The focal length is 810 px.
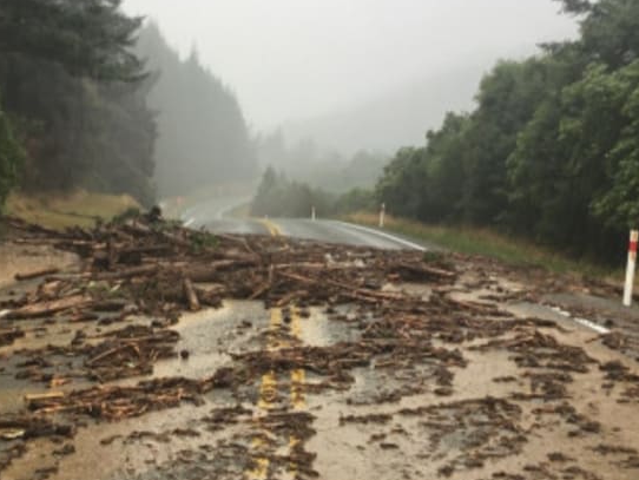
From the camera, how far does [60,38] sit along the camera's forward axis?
18225 mm

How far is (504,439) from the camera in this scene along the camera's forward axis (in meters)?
6.37

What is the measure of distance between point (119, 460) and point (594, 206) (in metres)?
14.9

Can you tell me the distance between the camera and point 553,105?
2263 centimetres

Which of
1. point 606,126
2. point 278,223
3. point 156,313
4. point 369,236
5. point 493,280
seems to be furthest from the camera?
point 278,223

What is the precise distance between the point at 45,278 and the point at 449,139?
2426 centimetres

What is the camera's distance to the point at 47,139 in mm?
38342

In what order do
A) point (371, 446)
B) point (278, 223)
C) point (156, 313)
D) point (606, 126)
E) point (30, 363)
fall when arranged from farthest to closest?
point (278, 223), point (606, 126), point (156, 313), point (30, 363), point (371, 446)

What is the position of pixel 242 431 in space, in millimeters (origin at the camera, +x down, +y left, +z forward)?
(1492, 606, 6261)

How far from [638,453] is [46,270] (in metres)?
11.5

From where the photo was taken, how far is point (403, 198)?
136ft

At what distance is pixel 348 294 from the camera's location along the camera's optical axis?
1259cm

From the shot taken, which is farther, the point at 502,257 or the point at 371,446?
the point at 502,257

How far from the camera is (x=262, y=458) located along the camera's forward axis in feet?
18.6

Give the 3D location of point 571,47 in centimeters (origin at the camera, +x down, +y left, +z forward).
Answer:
(-533, -692, 2368)

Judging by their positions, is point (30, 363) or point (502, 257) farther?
point (502, 257)

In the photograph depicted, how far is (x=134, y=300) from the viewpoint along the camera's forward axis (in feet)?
39.6

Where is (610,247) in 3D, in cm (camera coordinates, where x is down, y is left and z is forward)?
(19, -682, 2012)

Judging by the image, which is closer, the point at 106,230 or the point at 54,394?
the point at 54,394

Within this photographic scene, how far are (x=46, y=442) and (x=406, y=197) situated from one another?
35.8 meters

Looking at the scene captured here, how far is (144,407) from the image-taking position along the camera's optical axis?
679 cm

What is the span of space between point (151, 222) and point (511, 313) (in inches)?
496

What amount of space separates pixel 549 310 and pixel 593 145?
8.32 metres
